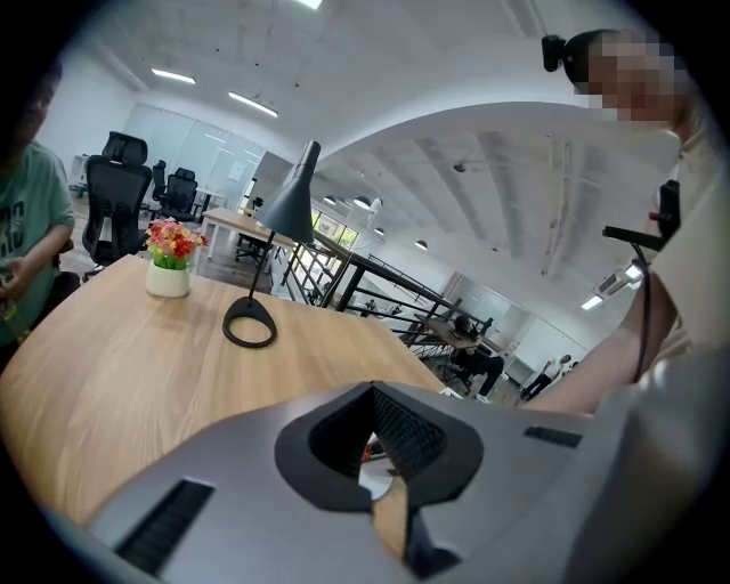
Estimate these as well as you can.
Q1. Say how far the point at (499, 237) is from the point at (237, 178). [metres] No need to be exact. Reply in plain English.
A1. Roughly 7.2 m.

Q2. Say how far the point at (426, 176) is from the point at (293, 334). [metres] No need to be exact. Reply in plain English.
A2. Roughly 4.5 m.

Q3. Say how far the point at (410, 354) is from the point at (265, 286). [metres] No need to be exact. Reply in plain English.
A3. Roughly 2.1 m.

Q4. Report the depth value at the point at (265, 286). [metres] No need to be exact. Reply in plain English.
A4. I'd say 2.1 m.

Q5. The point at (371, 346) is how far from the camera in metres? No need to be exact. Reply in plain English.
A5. I'd estimate 0.7 m.

